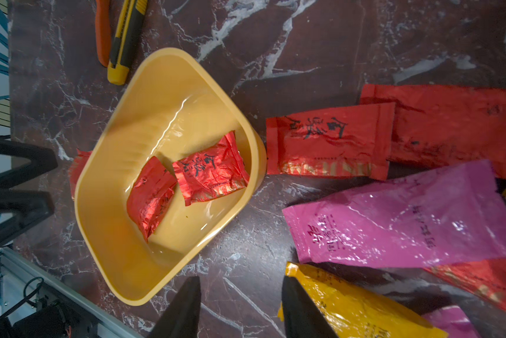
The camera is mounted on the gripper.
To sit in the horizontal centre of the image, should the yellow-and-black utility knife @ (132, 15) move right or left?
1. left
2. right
2
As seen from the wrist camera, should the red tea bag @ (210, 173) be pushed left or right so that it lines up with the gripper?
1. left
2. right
2
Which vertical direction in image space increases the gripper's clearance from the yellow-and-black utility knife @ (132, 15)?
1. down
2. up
1
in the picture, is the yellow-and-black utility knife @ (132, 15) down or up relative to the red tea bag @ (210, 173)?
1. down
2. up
2
